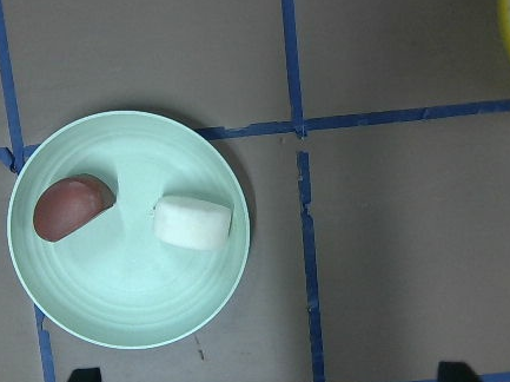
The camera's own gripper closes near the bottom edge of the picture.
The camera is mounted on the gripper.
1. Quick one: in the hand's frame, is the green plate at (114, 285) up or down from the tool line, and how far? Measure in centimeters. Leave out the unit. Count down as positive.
6.7
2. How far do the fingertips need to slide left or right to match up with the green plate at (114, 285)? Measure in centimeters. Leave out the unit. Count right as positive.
-11.0
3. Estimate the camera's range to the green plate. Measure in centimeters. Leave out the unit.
48.0
